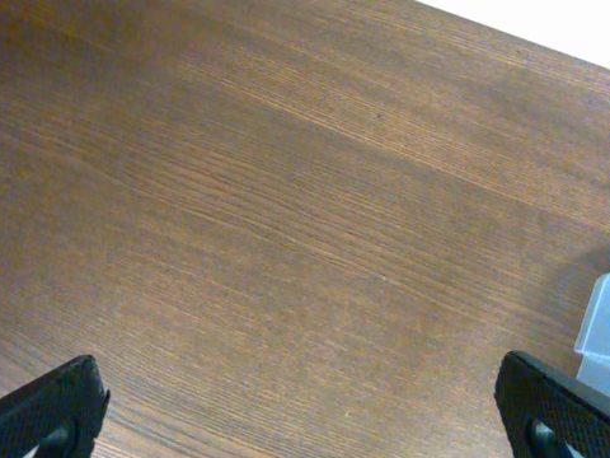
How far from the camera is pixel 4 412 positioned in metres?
0.066

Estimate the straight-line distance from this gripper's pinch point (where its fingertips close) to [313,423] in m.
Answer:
0.224

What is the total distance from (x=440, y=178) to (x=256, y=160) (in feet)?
0.490

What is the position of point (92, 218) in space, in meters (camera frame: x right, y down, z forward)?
(-0.166, -0.008, 0.321)

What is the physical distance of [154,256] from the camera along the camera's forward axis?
1.037 feet

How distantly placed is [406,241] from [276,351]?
0.425 feet

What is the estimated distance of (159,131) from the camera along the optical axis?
337mm

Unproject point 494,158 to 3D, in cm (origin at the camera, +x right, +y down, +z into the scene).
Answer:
(15.6, -5.8, 33.7)

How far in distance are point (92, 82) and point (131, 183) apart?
0.099 metres

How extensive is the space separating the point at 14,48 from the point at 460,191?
0.395m

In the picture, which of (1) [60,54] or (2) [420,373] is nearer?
(2) [420,373]

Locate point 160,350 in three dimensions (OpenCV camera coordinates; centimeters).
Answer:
(-10.6, 8.9, 30.2)

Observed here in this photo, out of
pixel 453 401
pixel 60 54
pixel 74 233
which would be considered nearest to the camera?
pixel 453 401

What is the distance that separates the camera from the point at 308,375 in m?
0.300

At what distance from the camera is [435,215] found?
326mm

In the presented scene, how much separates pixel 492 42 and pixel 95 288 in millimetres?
387

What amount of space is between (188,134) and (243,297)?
5.51 inches

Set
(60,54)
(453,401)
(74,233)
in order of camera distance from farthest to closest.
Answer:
(60,54), (74,233), (453,401)

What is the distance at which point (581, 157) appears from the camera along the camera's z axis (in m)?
0.339

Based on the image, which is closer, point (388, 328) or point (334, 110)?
point (388, 328)

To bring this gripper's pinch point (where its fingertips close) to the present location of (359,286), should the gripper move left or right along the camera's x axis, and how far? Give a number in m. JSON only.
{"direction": "right", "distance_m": 0.042}

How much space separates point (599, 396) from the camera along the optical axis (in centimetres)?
7.0

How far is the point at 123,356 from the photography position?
0.300m

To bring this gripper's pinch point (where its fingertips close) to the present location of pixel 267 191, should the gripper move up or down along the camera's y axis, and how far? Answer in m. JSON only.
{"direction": "up", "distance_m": 0.064}

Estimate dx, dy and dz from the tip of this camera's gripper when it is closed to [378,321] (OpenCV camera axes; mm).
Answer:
(55, 35, 214)

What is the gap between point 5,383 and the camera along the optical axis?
0.295 meters

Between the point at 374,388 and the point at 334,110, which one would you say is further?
the point at 334,110
